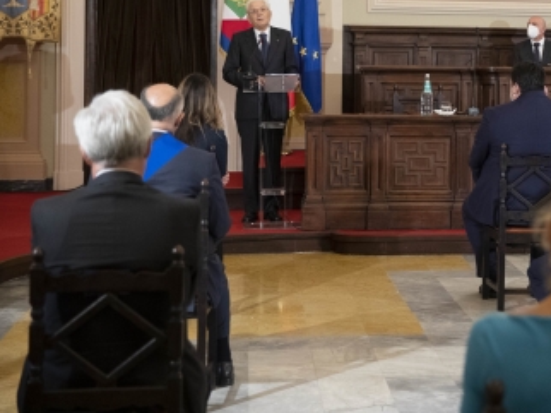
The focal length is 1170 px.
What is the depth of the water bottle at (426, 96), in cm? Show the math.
Endpoints: (426, 73), (426, 114)
Real size ≈ 35.8 cm
Size in pixels = 114 − 73 = 41 px
Depth = focal length × real size ÷ size in pixels = 1170 × 35.8 ÷ 41 = 1021.6 cm
